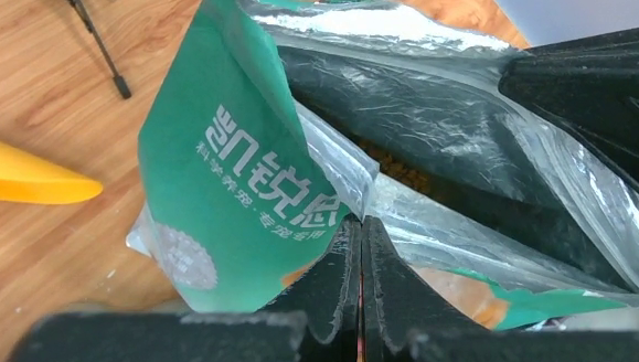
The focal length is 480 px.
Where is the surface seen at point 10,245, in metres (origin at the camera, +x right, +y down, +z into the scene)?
(-0.252, 0.053, 0.416)

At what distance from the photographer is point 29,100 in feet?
1.453

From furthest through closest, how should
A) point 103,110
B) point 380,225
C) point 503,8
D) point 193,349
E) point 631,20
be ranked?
point 503,8
point 631,20
point 103,110
point 380,225
point 193,349

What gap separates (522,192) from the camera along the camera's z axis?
17.4 cm

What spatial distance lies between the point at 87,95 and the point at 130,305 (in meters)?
0.195

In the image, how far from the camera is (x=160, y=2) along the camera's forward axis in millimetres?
497

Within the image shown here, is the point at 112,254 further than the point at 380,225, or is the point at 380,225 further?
the point at 112,254

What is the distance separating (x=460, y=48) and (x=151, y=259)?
14.75 inches

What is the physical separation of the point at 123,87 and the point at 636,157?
16.87 inches

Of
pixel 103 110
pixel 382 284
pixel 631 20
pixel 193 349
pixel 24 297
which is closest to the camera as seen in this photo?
pixel 193 349

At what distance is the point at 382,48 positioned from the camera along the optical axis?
149 mm

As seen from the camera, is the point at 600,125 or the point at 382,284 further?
the point at 600,125

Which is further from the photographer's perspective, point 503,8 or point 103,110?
point 503,8

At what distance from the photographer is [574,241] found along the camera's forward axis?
166mm

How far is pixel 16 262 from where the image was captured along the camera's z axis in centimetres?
41.6

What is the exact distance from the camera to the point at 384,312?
77mm

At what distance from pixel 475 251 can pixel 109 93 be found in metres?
0.407

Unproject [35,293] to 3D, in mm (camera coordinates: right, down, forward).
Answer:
(-231, 92, 415)

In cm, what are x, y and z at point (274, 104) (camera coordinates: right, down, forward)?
(-1.4, -2.4, 15.4)

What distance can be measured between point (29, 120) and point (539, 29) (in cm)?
66.6

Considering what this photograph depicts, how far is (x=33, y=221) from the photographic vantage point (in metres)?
0.424

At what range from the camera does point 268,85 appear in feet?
0.486

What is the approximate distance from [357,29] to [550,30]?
2.145ft
